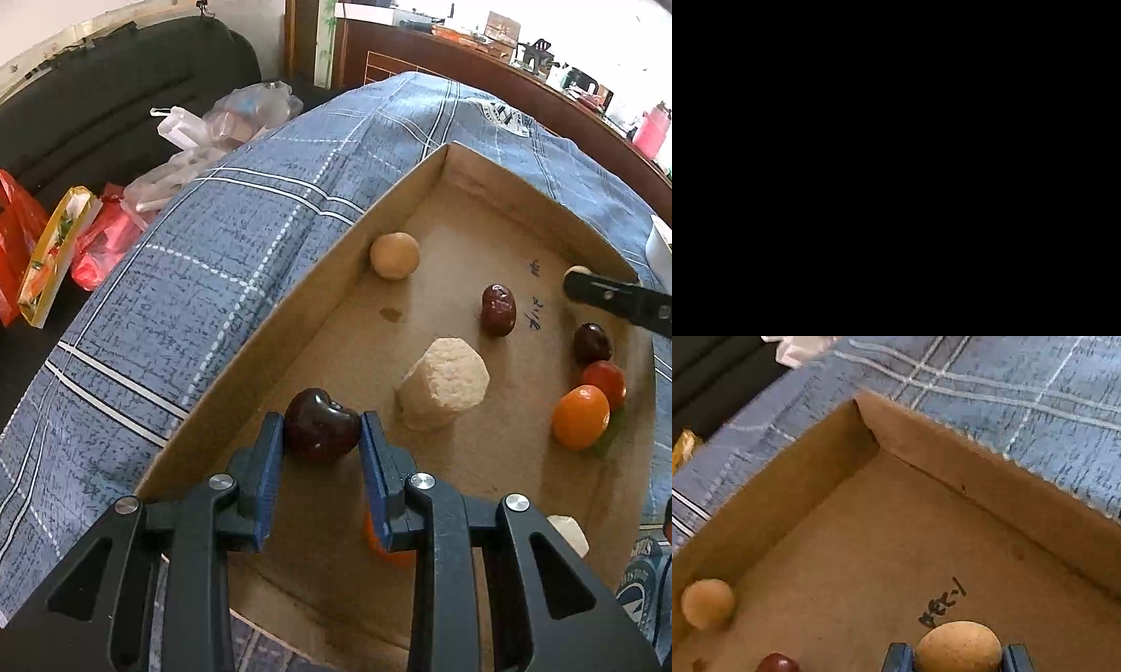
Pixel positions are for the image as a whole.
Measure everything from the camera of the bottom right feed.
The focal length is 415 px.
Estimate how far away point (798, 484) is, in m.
0.200
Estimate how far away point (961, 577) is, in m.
0.167
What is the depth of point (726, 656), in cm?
17.3
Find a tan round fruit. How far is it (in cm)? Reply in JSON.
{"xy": [957, 661], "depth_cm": 11.1}
